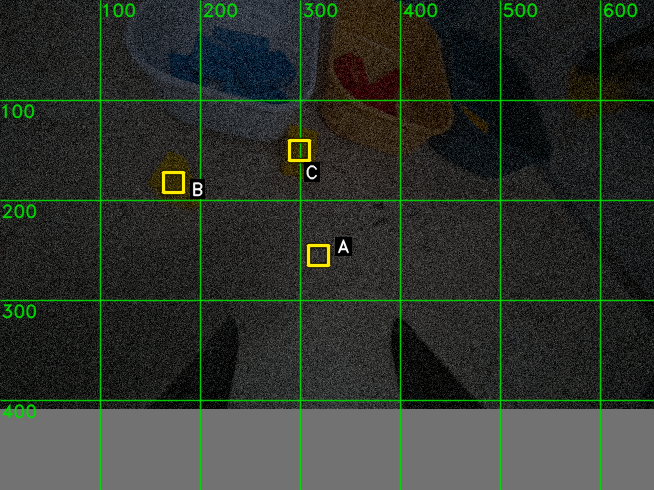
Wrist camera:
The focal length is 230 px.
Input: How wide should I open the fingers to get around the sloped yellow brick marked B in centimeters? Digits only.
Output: 3.2
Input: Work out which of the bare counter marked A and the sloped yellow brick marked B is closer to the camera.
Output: sloped yellow brick
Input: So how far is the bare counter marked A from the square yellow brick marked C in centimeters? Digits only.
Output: 10.0
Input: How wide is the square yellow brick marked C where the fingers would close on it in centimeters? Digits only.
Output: 3.2
